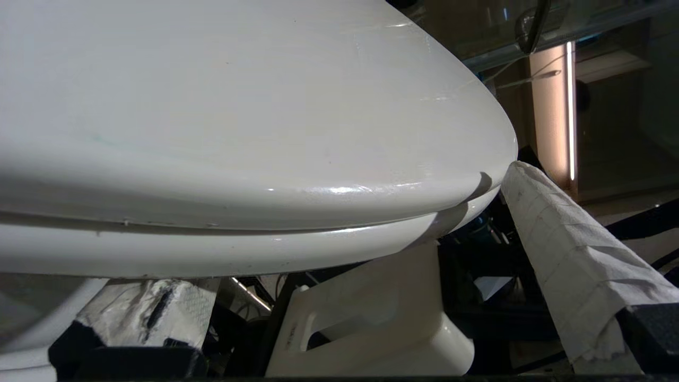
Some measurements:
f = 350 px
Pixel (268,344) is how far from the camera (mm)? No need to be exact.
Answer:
480
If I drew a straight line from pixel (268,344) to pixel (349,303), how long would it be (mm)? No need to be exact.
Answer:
139
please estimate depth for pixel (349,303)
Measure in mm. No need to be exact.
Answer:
439
